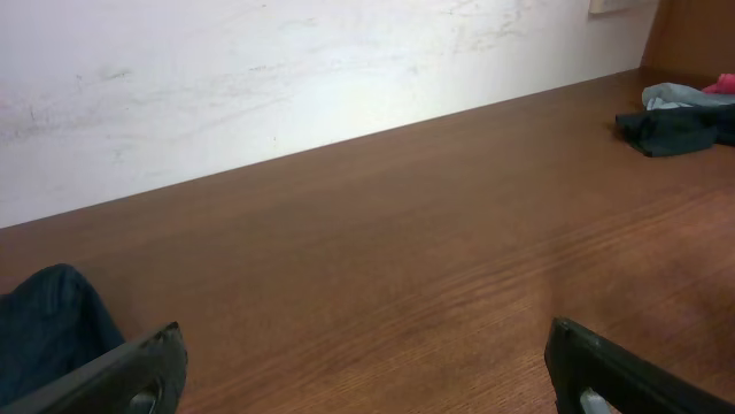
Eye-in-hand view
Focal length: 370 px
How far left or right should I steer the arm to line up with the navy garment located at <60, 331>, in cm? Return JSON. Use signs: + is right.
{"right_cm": -23.8}
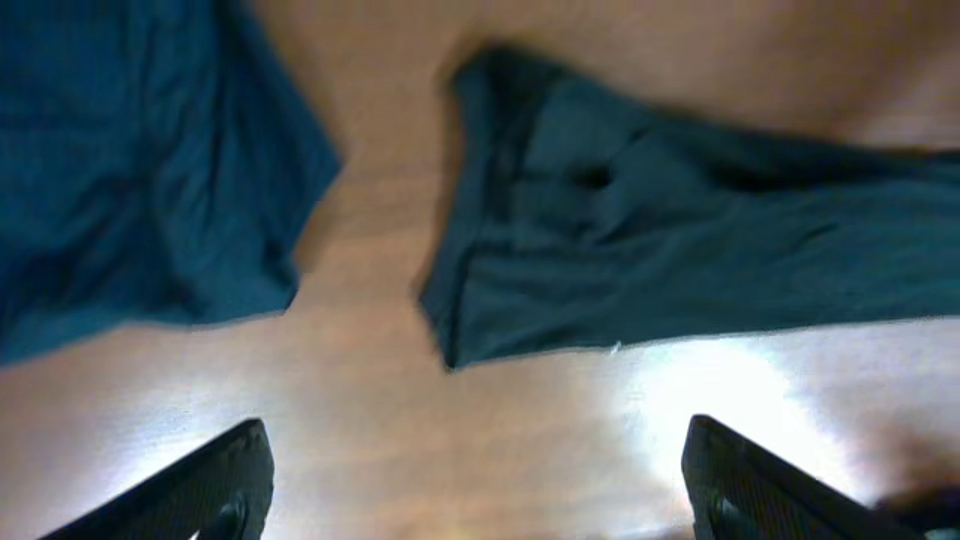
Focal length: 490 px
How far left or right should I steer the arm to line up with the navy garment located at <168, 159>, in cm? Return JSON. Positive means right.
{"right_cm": -16.6}
